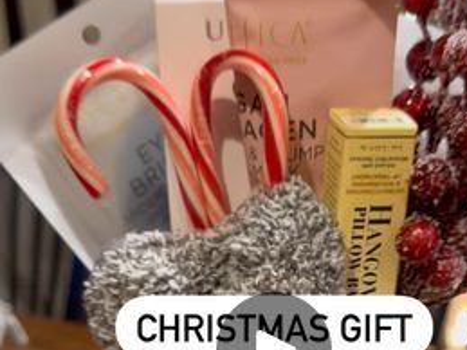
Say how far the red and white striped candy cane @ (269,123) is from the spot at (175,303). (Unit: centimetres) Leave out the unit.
8.0
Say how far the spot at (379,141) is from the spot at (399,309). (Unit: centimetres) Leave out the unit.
7.4
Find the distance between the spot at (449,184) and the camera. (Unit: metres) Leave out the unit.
0.620
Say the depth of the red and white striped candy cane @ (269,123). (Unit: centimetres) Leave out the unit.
63.1
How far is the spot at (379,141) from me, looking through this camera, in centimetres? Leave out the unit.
60.1
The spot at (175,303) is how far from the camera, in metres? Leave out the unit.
0.633
